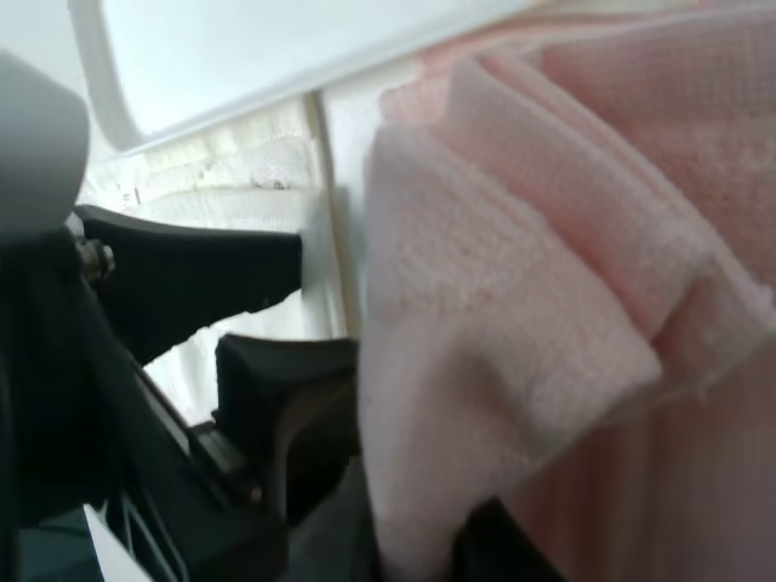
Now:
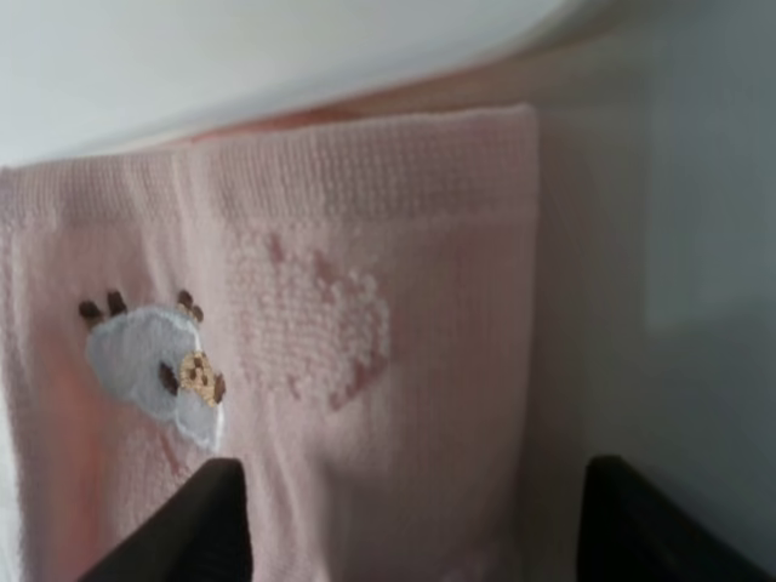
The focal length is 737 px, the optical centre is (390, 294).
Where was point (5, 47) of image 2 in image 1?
out of view
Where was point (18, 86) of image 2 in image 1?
[223, 21]
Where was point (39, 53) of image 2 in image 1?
out of view
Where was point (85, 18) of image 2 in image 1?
out of view
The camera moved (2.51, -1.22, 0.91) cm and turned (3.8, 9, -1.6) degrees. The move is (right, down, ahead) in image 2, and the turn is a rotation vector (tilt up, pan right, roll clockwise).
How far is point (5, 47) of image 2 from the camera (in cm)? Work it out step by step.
Match in image 1: out of view, so can't triangulate
Estimated depth ≈ 24.2 cm
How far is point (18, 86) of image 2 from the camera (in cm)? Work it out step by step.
Match in image 1: (223, 21)
Lens distortion: small
Without the rotation = (223, 21) rotated by (-3.8, -9, 1.6) degrees = (109, 57)
Parallax in x = 109 - 18 = 91 px
Pixels from centre = 109 - 390 = -281 px
Depth = (focal length * move right - pixels from centre * move ahead) / parallax = (737 * 2.51 - (-281) * 0.91) / 91 = (1849.87 - (-255.71)) / 91 = 2105.58 / 91 = 23.1 cm
